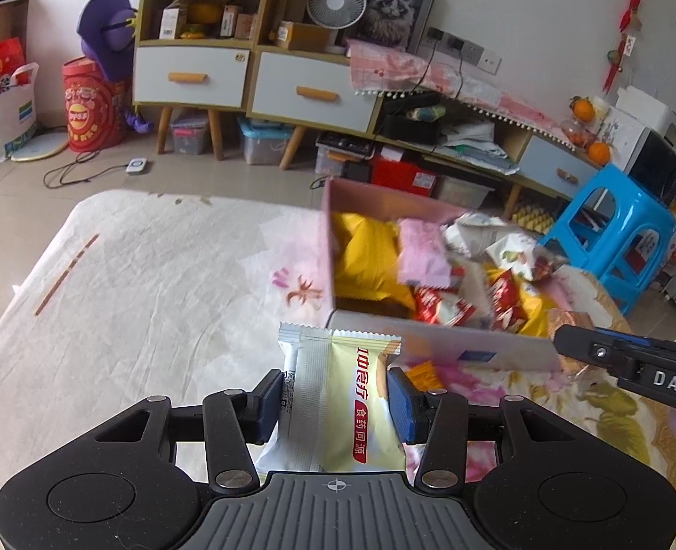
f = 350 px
1. Let me know the depth of the pale yellow packet seen at x=338, y=404. Measure in inches.
5.3 in
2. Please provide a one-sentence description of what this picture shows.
A black gripper with blue pads is positioned around a small wrapped packet on a cloth-covered table, with a box of assorted packaged items behind it and cabinets along the wall of a room.
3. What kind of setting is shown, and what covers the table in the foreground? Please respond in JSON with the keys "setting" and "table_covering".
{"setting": "indoor room", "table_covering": "pale cloth with floral patterns"}
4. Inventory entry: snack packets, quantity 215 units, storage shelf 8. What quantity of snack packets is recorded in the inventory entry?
215 units
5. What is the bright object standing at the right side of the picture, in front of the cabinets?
It is a blue plastic stool.
